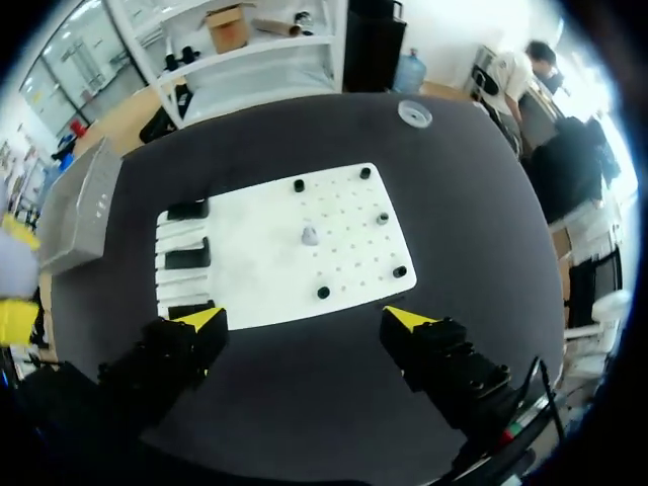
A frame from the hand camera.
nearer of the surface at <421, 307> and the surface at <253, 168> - the surface at <421, 307>
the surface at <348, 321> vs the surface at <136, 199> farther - the surface at <136, 199>
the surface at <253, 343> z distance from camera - 19.4 cm
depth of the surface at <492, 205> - 23.8 cm
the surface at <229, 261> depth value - 21.7 cm
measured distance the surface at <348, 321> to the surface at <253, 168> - 21.7 cm
